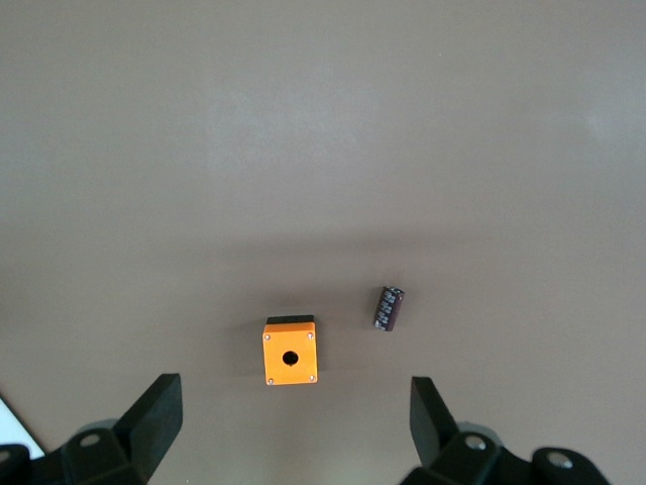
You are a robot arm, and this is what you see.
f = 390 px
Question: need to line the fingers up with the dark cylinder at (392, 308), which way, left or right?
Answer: right

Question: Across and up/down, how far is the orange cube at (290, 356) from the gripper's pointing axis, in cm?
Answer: left by 3.5cm and down by 14.1cm

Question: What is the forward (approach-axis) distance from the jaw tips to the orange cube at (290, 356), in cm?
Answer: roughly 36.9cm

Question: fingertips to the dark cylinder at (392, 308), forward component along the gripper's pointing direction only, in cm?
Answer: roughly 40.0cm

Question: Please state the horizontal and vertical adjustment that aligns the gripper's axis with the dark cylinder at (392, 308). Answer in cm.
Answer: right by 11.2cm and down by 8.1cm

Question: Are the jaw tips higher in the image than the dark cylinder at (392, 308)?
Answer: no

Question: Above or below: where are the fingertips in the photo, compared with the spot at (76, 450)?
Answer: above

